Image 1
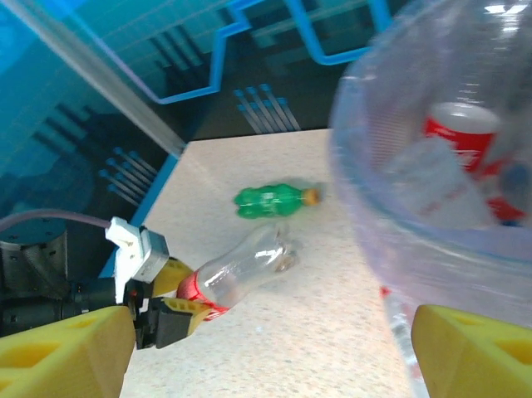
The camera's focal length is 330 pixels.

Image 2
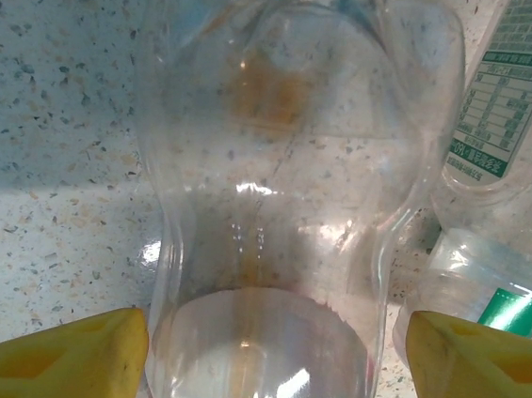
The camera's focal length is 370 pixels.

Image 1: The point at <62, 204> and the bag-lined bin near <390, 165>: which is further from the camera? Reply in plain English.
Comparing how far the point at <62, 204> and the bag-lined bin near <390, 165> are from the camera, the farther is the point at <62, 204>.
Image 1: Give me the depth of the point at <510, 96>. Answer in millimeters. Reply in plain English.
In camera coordinates, the point at <510, 96> has a depth of 284 mm.
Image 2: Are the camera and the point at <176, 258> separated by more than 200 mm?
no
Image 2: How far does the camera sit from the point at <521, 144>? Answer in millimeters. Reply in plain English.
The distance from the camera to the point at <521, 144> is 93 mm.
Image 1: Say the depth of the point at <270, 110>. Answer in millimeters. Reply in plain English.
Seen from the camera, the point at <270, 110> lies at a depth of 706 mm.
